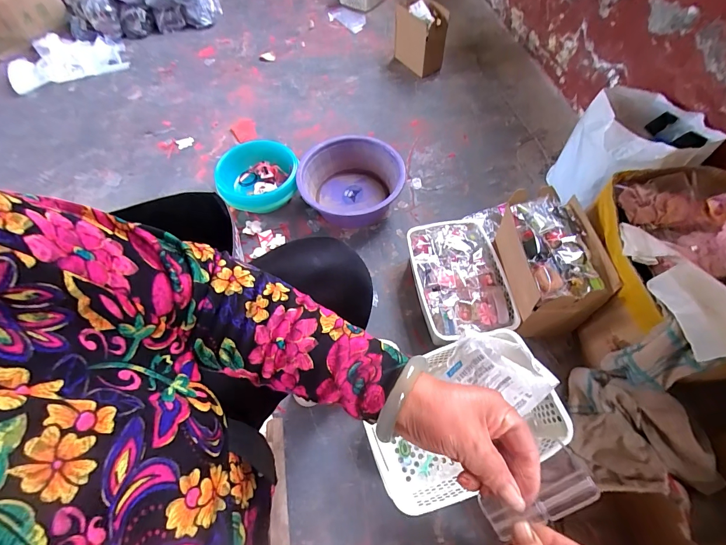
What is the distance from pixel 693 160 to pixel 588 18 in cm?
56.6

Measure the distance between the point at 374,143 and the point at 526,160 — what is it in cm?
49.2

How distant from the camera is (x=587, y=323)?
740 mm

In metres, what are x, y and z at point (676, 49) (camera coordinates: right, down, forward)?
(0.755, -0.537, 0.840)

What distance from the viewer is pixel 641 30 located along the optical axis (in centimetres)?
91.1

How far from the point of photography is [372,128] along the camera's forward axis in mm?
1214

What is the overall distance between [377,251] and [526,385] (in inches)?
20.70

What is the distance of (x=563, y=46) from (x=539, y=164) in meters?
0.43

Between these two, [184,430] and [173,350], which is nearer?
[184,430]

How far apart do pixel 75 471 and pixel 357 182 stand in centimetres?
98.6

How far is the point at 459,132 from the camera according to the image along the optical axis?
116.3cm

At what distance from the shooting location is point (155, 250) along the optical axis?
0.856 feet

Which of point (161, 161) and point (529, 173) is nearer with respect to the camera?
point (529, 173)

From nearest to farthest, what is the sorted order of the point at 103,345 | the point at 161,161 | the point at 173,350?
1. the point at 103,345
2. the point at 173,350
3. the point at 161,161

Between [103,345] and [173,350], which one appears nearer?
[103,345]

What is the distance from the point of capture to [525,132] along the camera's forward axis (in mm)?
1150

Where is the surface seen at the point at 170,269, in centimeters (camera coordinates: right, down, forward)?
(-14.7, -0.2, 26.2)

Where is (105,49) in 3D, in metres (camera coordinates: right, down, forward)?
(-1.298, -1.126, 1.745)

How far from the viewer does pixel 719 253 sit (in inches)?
24.53

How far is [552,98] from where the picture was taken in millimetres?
1177

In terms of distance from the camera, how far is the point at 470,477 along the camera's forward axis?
0.865ft

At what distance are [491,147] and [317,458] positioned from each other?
3.384ft

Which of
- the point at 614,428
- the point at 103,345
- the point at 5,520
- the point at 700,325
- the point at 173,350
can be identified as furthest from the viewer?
the point at 614,428
